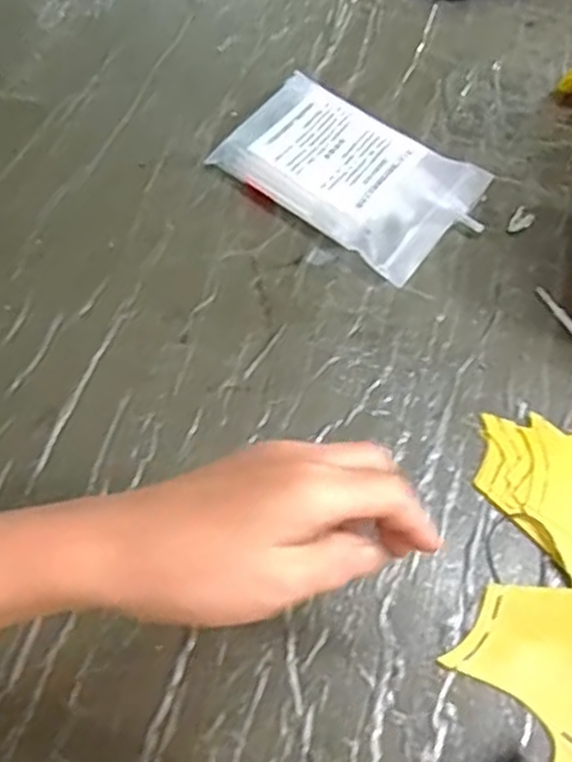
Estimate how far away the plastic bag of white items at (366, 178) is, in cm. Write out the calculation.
Endpoints: (271, 96), (478, 230)
True size ≈ 17.8 cm
Size in the image = √((478 − 271)² + (230 − 96)²) = 247 px
Focal length ≈ 750 px
Depth = focal length × true size / size in the image = 750 × 17.8 / 247 = 54.0 cm
